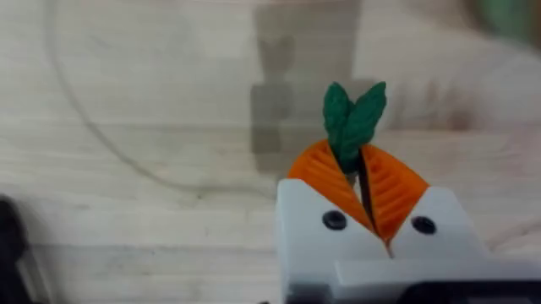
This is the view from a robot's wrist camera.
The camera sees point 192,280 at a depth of 34.0 cm.
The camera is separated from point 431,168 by 29.8 cm.
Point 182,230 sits 31.6 cm from the camera.
